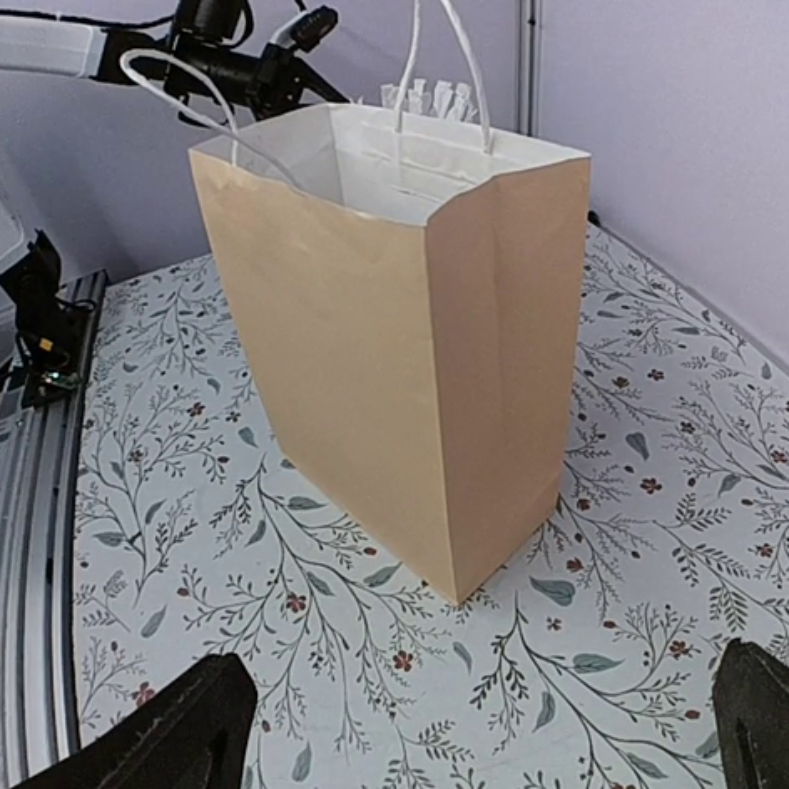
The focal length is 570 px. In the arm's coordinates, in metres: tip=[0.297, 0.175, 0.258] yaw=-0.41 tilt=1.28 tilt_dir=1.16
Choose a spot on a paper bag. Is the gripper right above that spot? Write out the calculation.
Paper bag: at (405, 285)
Spot straight below the gripper: below the picture
Error right in the picture: about -0.025 m
Error up in the picture: about 0.148 m
Picture right, in the arm's axes = (cos(yaw), sin(yaw)) = (cos(-0.41), sin(-0.41)) = (0.917, -0.399)
Picture up, in the arm's axes = (-sin(yaw), cos(yaw)) = (0.399, 0.917)
Move = error right * picture right + error up * picture up = -0.025 * (0.917, -0.399) + 0.148 * (0.399, 0.917) = (0.036, 0.146) m
Goal = tip + move = (0.297, 0.175) + (0.036, 0.146) = (0.333, 0.321) m
Length of the move = sqrt(0.036^2 + 0.146^2) = 0.150 m
Lined up (within 0.02 m)? 0.150 >= 0.02, so no
